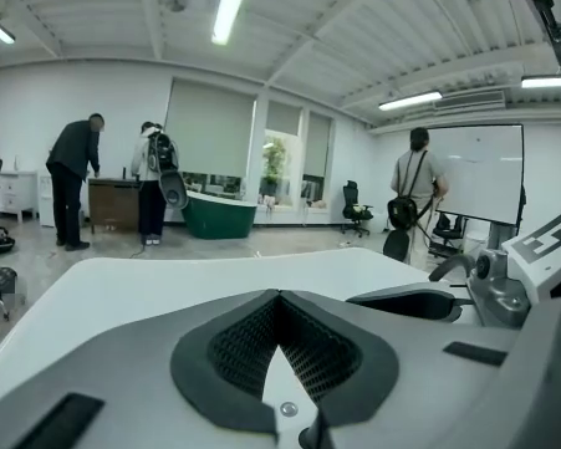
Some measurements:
Which is closer to where the photo was taken from, the surface at (230, 107) or the surface at (172, 255)?
Answer:
surface at (172, 255)
Which one's further back, the surface at (110, 277) or the surface at (215, 126)?
Answer:
surface at (215, 126)
Depth of the surface at (205, 134) from the viewer, in cm? Leave out the unit.
Answer:
296
What's the front-to-back distance from the surface at (143, 110) to the surface at (370, 93), relative to the camera, in cm? Leave out the unit.
Answer:
50
Not the pixel distance, the real one: how far is the surface at (215, 126) from the surface at (110, 277), in cm? Leave out the unit.
Answer:
317
